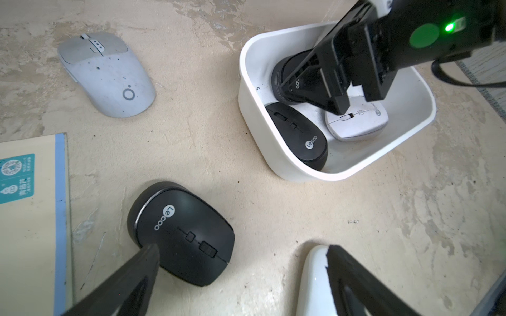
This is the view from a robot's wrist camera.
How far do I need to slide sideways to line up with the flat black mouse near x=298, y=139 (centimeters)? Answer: right 5.9 centimeters
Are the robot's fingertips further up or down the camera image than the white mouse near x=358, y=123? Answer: down
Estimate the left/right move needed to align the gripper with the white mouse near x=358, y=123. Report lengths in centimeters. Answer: right 14.9 centimeters
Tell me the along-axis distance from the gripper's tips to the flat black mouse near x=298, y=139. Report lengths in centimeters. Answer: 11.8 centimeters
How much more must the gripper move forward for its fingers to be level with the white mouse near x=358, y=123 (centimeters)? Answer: 16.2 centimeters
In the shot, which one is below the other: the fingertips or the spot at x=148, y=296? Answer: the spot at x=148, y=296
